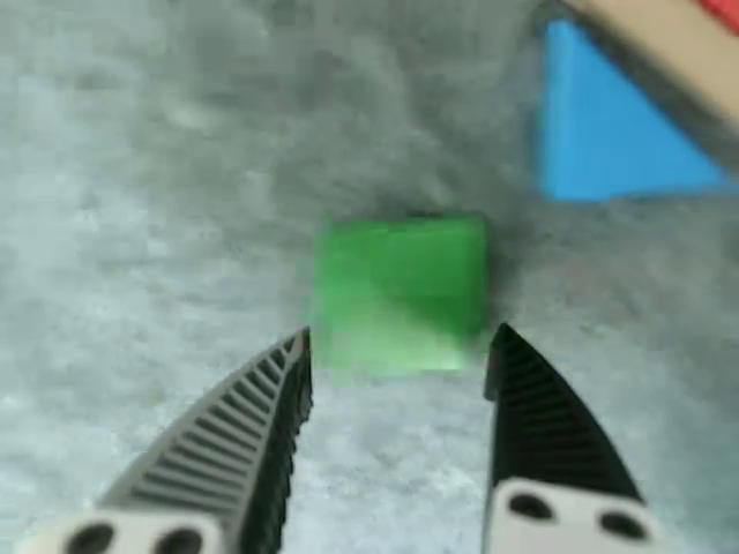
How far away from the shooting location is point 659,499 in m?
0.152

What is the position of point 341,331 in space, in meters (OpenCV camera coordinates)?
(-0.004, 0.013, 0.120)

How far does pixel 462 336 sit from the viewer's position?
0.119 metres

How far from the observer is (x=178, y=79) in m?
0.112

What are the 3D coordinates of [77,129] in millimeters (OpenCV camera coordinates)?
(-62, -32, 117)

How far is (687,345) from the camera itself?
0.437 feet

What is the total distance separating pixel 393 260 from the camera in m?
0.114

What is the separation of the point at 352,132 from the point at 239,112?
2.5 cm

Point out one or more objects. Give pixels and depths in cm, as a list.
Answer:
- blue triangle (612,127): 10.1 cm

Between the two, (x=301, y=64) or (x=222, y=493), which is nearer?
(x=222, y=493)

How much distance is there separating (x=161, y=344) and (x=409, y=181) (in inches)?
3.04

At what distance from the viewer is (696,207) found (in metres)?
0.116

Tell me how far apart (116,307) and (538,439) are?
105 millimetres

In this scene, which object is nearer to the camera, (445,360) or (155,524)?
(155,524)

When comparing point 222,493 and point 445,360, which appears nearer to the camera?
point 222,493

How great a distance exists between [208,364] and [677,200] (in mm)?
119

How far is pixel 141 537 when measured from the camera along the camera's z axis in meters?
0.069

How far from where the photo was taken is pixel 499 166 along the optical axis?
115mm
